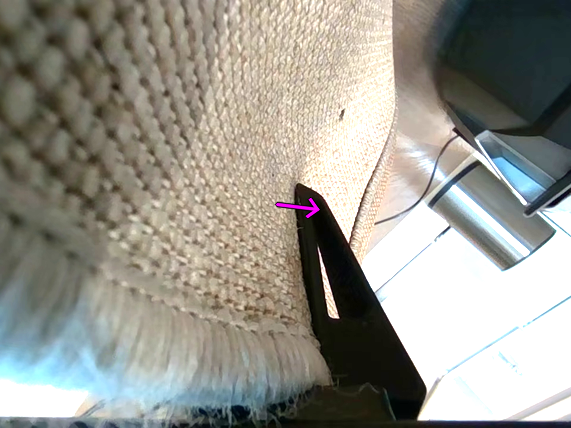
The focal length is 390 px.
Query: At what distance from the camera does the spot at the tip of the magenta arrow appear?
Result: 12 centimetres
